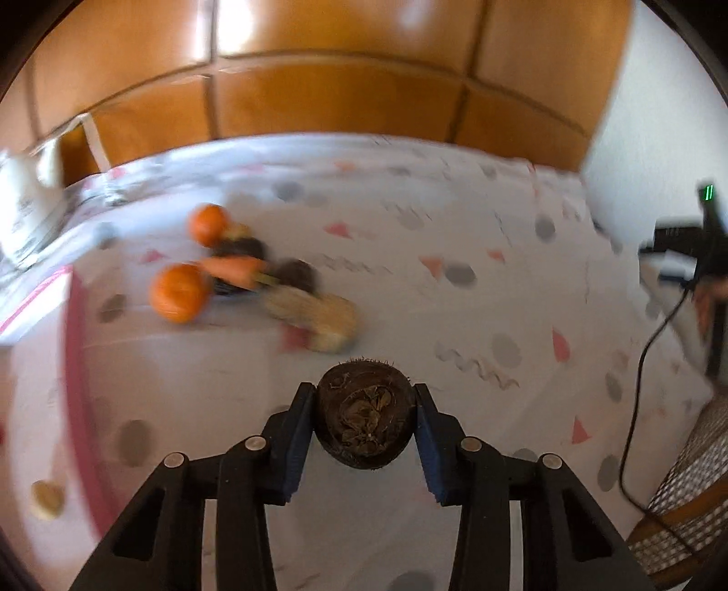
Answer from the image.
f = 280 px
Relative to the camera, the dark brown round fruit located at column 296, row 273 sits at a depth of 17.4 cm.
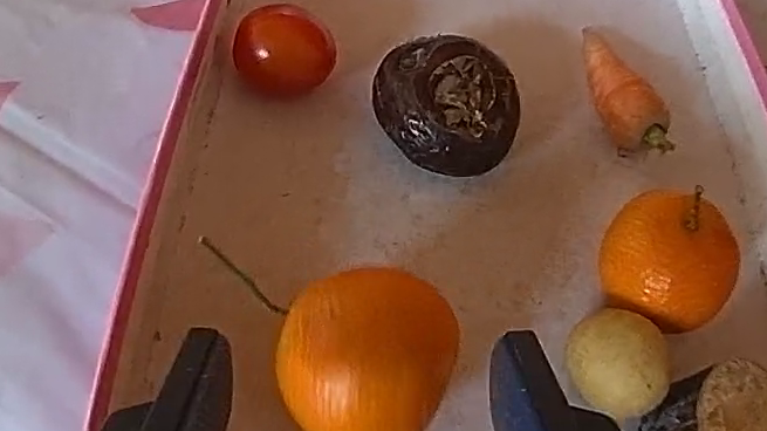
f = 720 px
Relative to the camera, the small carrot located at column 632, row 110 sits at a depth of 21.9 cm.
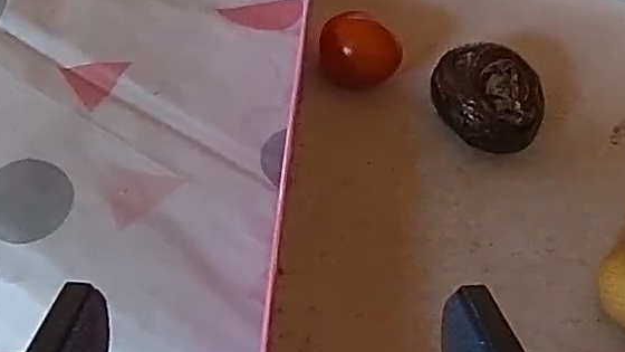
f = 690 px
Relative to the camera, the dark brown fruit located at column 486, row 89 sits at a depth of 23.9 cm.
